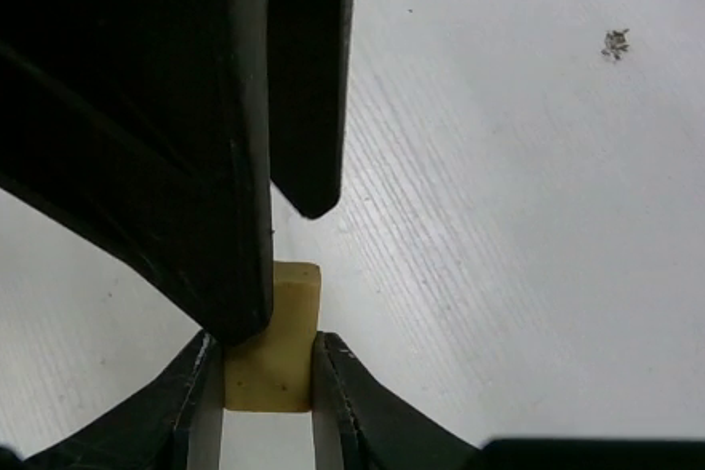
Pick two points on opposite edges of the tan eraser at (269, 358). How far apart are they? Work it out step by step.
True size ≈ 3.5 cm
Endpoints: (264, 411), (279, 262)
Size in the image = √((279 − 264)² + (411 − 262)²) = 150 px
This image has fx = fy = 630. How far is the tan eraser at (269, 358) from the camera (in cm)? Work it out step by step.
Distance = focal length × true size / size in the image = 630 × 3.5 / 150 = 14.7 cm
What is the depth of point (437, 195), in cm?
33.6
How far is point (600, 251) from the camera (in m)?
0.321
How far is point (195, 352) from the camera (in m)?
0.126
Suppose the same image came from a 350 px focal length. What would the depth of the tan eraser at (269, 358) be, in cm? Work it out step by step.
Distance = focal length × true size / size in the image = 350 × 3.5 / 150 = 8.2 cm
